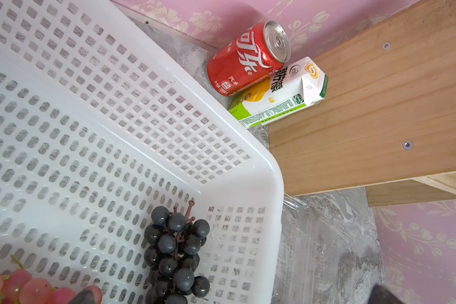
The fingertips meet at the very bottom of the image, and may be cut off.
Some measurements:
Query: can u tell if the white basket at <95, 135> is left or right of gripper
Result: left
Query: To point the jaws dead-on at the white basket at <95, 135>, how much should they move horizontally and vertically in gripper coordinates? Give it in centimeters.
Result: 14.1 left, 3.2 down
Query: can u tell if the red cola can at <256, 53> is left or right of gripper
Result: right
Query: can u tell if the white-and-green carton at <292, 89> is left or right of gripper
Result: right
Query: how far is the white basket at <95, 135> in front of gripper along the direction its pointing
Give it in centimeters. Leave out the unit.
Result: 19.5
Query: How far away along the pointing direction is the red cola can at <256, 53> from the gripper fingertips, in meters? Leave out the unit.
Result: 0.297
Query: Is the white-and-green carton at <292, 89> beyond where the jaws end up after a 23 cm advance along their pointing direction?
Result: yes
